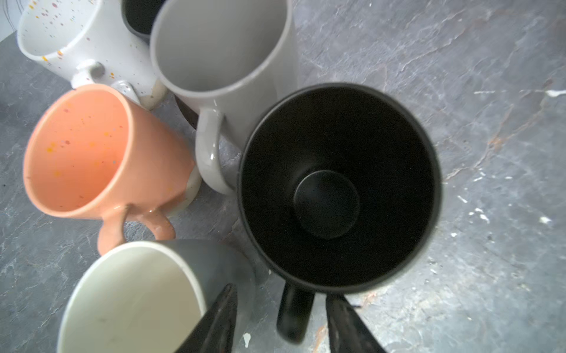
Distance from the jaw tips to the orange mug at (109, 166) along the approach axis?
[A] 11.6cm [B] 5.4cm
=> [A] 11.6cm
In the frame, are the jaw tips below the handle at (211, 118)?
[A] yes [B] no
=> [A] yes
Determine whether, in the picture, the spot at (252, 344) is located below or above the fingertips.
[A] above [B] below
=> [B] below
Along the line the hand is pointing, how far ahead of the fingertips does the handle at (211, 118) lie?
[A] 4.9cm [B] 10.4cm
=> [A] 4.9cm
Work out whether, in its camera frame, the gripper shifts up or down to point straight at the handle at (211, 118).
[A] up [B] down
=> [A] up
